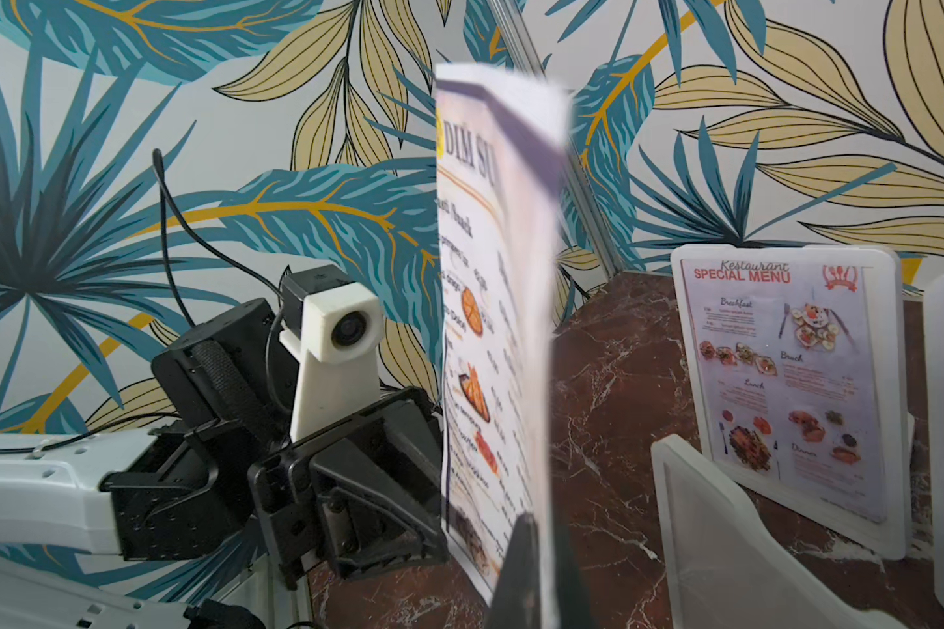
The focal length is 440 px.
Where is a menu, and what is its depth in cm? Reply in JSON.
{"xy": [778, 316], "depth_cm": 33.8}
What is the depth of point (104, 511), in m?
0.27
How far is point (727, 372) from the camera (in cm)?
39.6
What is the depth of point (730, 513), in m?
0.19
